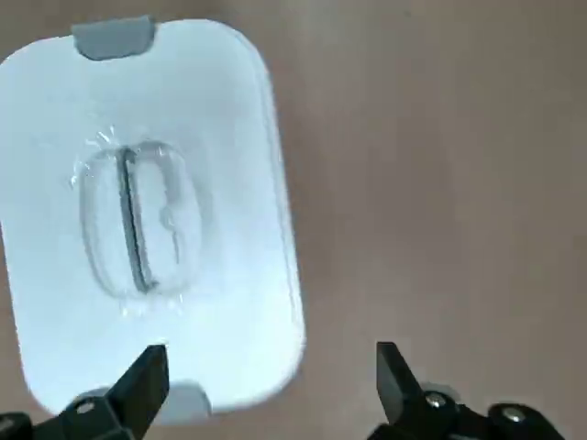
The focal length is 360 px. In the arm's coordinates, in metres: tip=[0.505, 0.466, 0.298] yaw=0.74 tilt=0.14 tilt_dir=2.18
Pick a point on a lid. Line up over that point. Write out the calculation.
Lid: at (147, 211)
Where the gripper would land: (281, 293)
Gap right in the image ≈ -0.107 m
Gap up in the image ≈ 0.067 m
Image right, in the arm's axes = (cos(yaw), sin(yaw)) = (cos(0.74), sin(0.74)) = (0.738, 0.674)
Image up, in the arm's axes = (-sin(yaw), cos(yaw)) = (-0.674, 0.738)
Move = gap right × image right + gap up × image up = -0.107 × (0.738, 0.674) + 0.067 × (-0.674, 0.738) = (-0.124, -0.023) m
New position = tip + move = (0.505, 0.466) + (-0.124, -0.023) = (0.381, 0.443) m
Length of the move = √((-0.124)² + (-0.023)²) = 0.126 m
Lined up before moving (within 0.02 m)? 0.126 ≥ 0.02, so no
